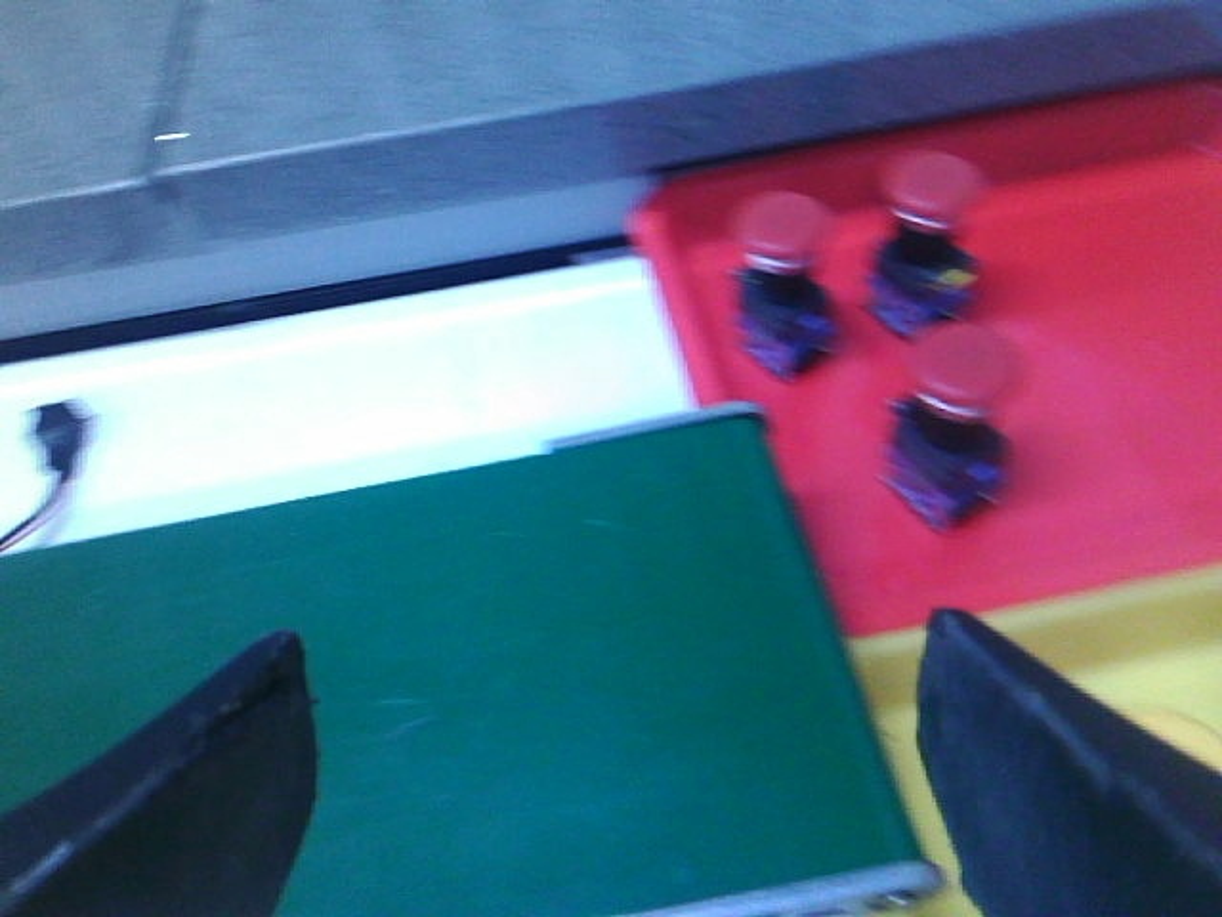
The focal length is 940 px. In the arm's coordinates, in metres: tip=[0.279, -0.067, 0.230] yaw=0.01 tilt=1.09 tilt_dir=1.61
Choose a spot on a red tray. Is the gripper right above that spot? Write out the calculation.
Red tray: pixel (1093, 230)
Spot straight below the gripper: below the picture
Gap right in the picture ≈ 0.222 m
Gap up in the picture ≈ 0.329 m
Picture right, in the arm's axes = (cos(yaw), sin(yaw)) = (cos(0.01), sin(0.01)) = (1.000, 0.010)
Picture up, in the arm's axes = (-sin(yaw), cos(yaw)) = (-0.010, 1.000)
Move = gap right * picture right + gap up * picture up = 0.222 * (1.000, 0.010) + 0.329 * (-0.010, 1.000) = (0.219, 0.331) m
Target = tip + move = (0.279, -0.067) + (0.219, 0.331) = (0.498, 0.264) m
Length of the move = sqrt(0.219^2 + 0.331^2) = 0.397 m
Lined up (within 0.02 m)? 0.397 >= 0.02, so no
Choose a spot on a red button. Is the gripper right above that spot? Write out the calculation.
Red button: pixel (783, 224)
Spot straight below the gripper: below the picture
Gap right in the picture ≈ 0.060 m
Gap up in the picture ≈ 0.258 m
Picture right, in the arm's axes = (cos(yaw), sin(yaw)) = (cos(0.01), sin(0.01)) = (1.000, 0.010)
Picture up, in the arm's axes = (-sin(yaw), cos(yaw)) = (-0.010, 1.000)
Move = gap right * picture right + gap up * picture up = 0.060 * (1.000, 0.010) + 0.258 * (-0.010, 1.000) = (0.057, 0.259) m
Target = tip + move = (0.279, -0.067) + (0.057, 0.259) = (0.336, 0.192) m
Length of the move = sqrt(0.057^2 + 0.259^2) = 0.265 m
Lined up (within 0.02 m)? 0.265 >= 0.02, so no
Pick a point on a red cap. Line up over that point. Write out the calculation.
Red cap: pixel (930, 186)
Spot straight below the gripper: below the picture
Gap right in the picture ≈ 0.120 m
Gap up in the picture ≈ 0.275 m
Picture right, in the arm's axes = (cos(yaw), sin(yaw)) = (cos(0.01), sin(0.01)) = (1.000, 0.010)
Picture up, in the arm's axes = (-sin(yaw), cos(yaw)) = (-0.010, 1.000)
Move = gap right * picture right + gap up * picture up = 0.120 * (1.000, 0.010) + 0.275 * (-0.010, 1.000) = (0.117, 0.276) m
Target = tip + move = (0.279, -0.067) + (0.117, 0.276) = (0.396, 0.209) m
Length of the move = sqrt(0.117^2 + 0.276^2) = 0.300 m
Lined up to begin with (within 0.02 m)? 0.300 >= 0.02, so no
